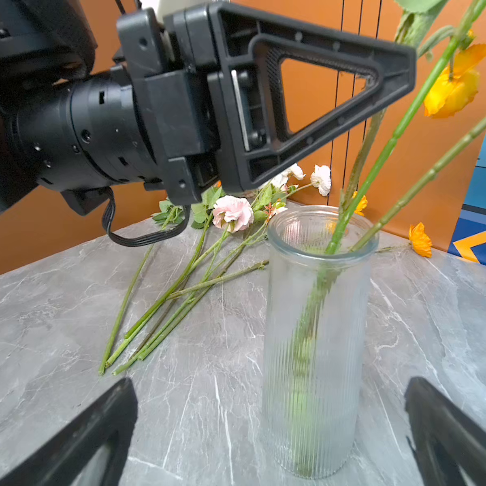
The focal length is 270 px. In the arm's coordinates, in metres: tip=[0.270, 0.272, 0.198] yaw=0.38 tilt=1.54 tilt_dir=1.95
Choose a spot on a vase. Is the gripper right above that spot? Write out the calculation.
Vase: at (318, 286)
Going straight down, the gripper lands: below the picture
Offset right in the picture ≈ 0.029 m
Offset up in the picture ≈ 0.061 m
Picture right, in the arm's axes = (cos(yaw), sin(yaw)) = (cos(0.38), sin(0.38)) = (0.929, 0.371)
Picture up, in the arm's axes = (-sin(yaw), cos(yaw)) = (-0.371, 0.929)
Move = offset right × picture right + offset up × picture up = 0.029 × (0.929, 0.371) + 0.061 × (-0.371, 0.929) = (0.004, 0.067) m
Target = tip + move = (0.270, 0.272) + (0.004, 0.067) = (0.274, 0.339) m
Distance to move = √(0.004² + 0.067²) = 0.067 m
Lined up (within 0.02 m)? 0.067 ≥ 0.02, so no
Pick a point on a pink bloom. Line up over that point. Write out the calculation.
Pink bloom: at (232, 211)
Going straight down, the gripper lands: below the picture
Offset right in the picture ≈ -0.069 m
Offset up in the picture ≈ 0.417 m
Picture right, in the arm's axes = (cos(yaw), sin(yaw)) = (cos(0.38), sin(0.38)) = (0.929, 0.371)
Picture up, in the arm's axes = (-sin(yaw), cos(yaw)) = (-0.371, 0.929)
Move = offset right × picture right + offset up × picture up = -0.069 × (0.929, 0.371) + 0.417 × (-0.371, 0.929) = (-0.219, 0.362) m
Target = tip + move = (0.270, 0.272) + (-0.219, 0.362) = (0.051, 0.634) m
Distance to move = √((-0.219)² + 0.362²) = 0.423 m
Lined up already (within 0.02 m)? 0.423 ≥ 0.02, so no
